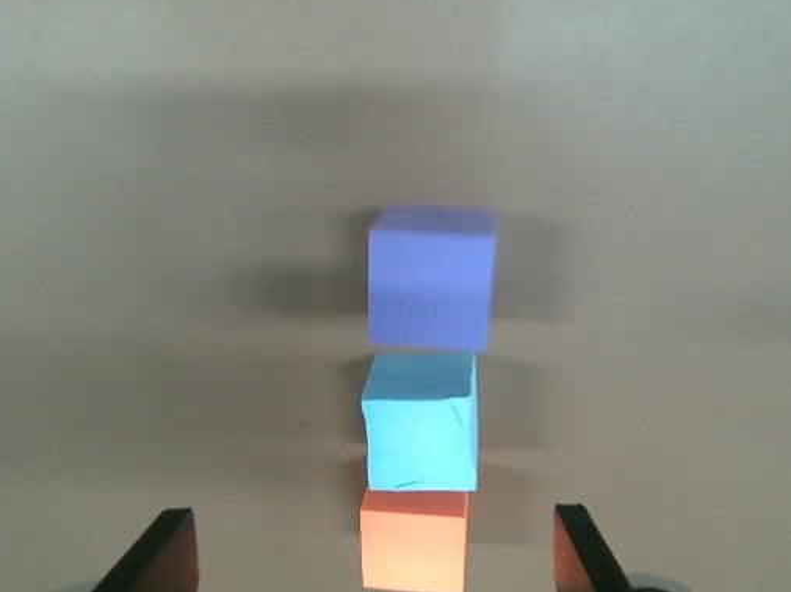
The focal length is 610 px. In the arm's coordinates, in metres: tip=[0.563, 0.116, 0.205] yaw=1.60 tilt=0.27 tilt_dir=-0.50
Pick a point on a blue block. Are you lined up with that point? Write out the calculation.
Blue block: at (431, 276)
Going straight down, the gripper lands at: (433, 308)
Gap right in the picture ≈ -0.002 m
Gap up in the picture ≈ 0.017 m
Picture right, in the arm's axes = (cos(yaw), sin(yaw)) = (cos(1.60), sin(1.60)) = (-0.029, 1.000)
Picture up, in the arm's axes = (-sin(yaw), cos(yaw)) = (-1.000, -0.029)
Move = gap right × picture right + gap up × picture up = -0.002 × (-0.029, 1.000) + 0.017 × (-1.000, -0.029) = (-0.017, -0.002) m
Goal = tip + move = (0.563, 0.116) + (-0.017, -0.002) = (0.546, 0.114) m
Distance to move = √((-0.017)² + (-0.002)²) = 0.017 m
Lined up (within 0.02 m)? 0.017 < 0.02, so yes
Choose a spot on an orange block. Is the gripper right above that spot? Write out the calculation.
Orange block: at (414, 531)
Going straight down, the gripper lands at: (433, 308)
Gap right in the picture ≈ -0.012 m
Gap up in the picture ≈ -0.143 m
Picture right, in the arm's axes = (cos(yaw), sin(yaw)) = (cos(1.60), sin(1.60)) = (-0.029, 1.000)
Picture up, in the arm's axes = (-sin(yaw), cos(yaw)) = (-1.000, -0.029)
Move = gap right × picture right + gap up × picture up = -0.012 × (-0.029, 1.000) + (-0.143) × (-1.000, -0.029) = (0.143, -0.008) m
Goal = tip + move = (0.563, 0.116) + (0.143, -0.008) = (0.706, 0.108) m
Distance to move = √(0.143² + (-0.008)²) = 0.143 m
Lined up (within 0.02 m)? 0.143 ≥ 0.02, so no
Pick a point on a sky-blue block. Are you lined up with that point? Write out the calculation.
Sky-blue block: at (420, 395)
Going straight down, the gripper lands at: (433, 308)
Gap right in the picture ≈ -0.009 m
Gap up in the picture ≈ -0.054 m
Picture right, in the arm's axes = (cos(yaw), sin(yaw)) = (cos(1.60), sin(1.60)) = (-0.029, 1.000)
Picture up, in the arm's axes = (-sin(yaw), cos(yaw)) = (-1.000, -0.029)
Move = gap right × picture right + gap up × picture up = -0.009 × (-0.029, 1.000) + (-0.054) × (-1.000, -0.029) = (0.054, -0.007) m
Goal = tip + move = (0.563, 0.116) + (0.054, -0.007) = (0.617, 0.109) m
Distance to move = √(0.054² + (-0.007)²) = 0.054 m
Lined up (within 0.02 m)? 0.054 ≥ 0.02, so no
